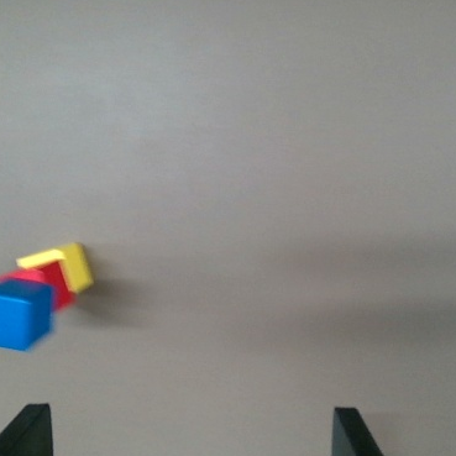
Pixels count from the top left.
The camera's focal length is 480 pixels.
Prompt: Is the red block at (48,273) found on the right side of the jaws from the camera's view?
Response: No.

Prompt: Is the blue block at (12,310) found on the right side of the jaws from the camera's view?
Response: No.

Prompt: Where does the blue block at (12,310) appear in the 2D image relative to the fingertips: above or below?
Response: Above.

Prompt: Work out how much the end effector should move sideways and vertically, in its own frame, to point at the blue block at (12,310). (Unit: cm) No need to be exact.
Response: Left by 18 cm and down by 3 cm.

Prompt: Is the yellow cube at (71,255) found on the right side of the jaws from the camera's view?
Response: No.

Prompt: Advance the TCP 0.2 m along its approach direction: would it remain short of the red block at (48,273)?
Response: Yes.

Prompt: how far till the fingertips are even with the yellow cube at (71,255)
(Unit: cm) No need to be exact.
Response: 37 cm.

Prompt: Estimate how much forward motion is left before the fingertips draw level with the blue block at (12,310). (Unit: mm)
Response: 252 mm.

